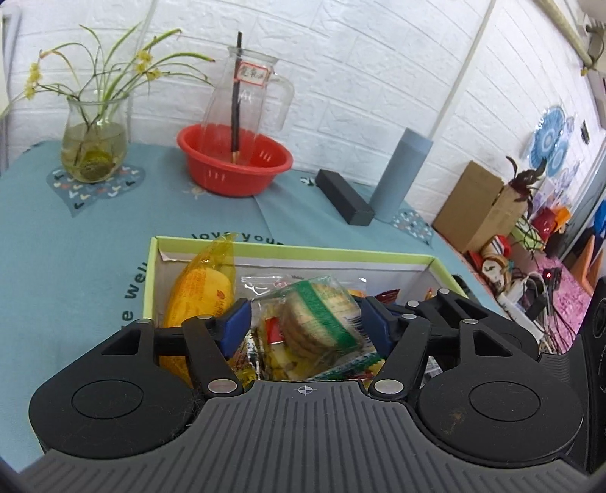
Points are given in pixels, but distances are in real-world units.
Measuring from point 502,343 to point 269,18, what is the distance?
0.525m

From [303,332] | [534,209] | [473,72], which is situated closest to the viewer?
[303,332]

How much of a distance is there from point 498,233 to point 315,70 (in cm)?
75.4

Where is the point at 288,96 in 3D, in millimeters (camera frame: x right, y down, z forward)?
(-32, -220, 403)

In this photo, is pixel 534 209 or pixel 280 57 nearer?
pixel 280 57

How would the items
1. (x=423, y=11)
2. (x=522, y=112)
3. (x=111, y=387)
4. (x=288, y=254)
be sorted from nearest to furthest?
1. (x=111, y=387)
2. (x=288, y=254)
3. (x=423, y=11)
4. (x=522, y=112)

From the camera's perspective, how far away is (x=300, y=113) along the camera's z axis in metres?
0.517

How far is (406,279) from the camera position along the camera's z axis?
0.301 metres

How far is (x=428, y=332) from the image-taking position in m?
0.088

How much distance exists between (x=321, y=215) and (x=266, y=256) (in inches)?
10.59

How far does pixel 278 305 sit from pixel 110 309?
16.8 centimetres

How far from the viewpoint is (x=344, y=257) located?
0.243 meters

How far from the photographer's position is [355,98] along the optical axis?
52.8 cm

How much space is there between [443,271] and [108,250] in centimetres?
36.2

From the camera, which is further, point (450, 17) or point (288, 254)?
point (450, 17)

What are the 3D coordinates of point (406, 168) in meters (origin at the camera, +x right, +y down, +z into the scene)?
(0.179, -0.126, 0.485)

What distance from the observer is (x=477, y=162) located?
2.514ft

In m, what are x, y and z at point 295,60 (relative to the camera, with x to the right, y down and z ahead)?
(-0.024, -0.321, 0.441)

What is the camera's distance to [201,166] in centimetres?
36.3

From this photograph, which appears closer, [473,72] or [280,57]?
[280,57]

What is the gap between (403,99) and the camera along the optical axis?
55.8cm

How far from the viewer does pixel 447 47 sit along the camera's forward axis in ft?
1.599

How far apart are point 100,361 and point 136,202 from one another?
0.320 meters
